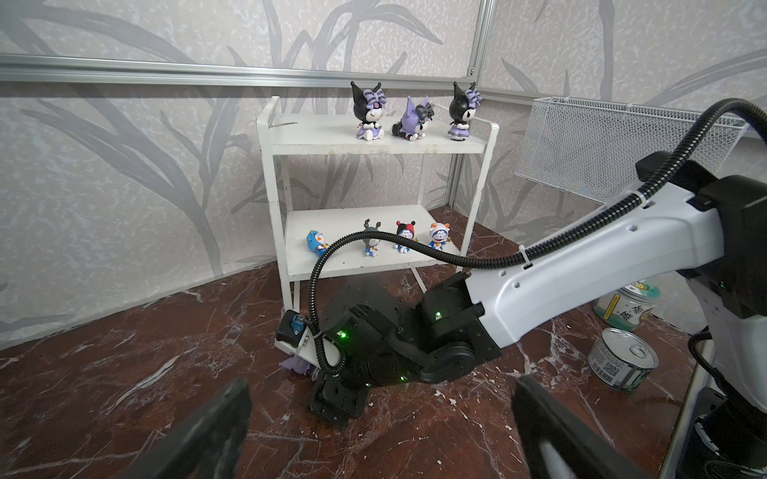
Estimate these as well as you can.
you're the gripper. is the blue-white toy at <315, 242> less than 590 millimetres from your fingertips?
yep

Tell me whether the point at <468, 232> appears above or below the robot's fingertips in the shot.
above

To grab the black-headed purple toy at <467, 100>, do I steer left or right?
right

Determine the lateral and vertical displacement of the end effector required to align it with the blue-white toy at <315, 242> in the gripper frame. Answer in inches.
left by 4 inches, then down by 4 inches

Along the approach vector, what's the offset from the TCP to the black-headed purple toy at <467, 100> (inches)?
12 inches

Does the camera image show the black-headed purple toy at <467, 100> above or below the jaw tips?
above

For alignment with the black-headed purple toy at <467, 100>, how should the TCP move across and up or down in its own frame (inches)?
right by 4 inches, then up by 3 inches

